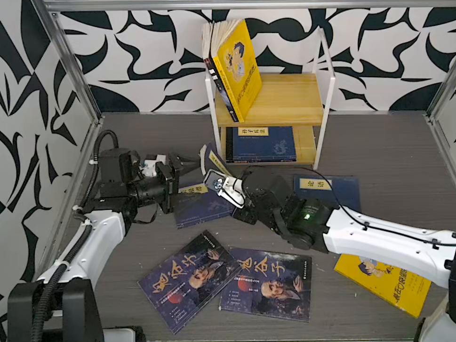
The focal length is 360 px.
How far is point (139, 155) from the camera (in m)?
0.720
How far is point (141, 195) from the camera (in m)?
0.722
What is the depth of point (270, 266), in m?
0.883
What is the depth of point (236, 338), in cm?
79.4
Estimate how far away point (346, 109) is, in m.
1.291
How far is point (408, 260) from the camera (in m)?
0.487
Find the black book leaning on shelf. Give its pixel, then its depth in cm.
(210, 62), 78.4 cm
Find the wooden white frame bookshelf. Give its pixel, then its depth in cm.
(286, 121), 94.2 cm
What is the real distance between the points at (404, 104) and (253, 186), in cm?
89.2
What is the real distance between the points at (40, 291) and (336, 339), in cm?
61.9
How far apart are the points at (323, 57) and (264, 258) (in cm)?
64.0
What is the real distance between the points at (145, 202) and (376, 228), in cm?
45.0
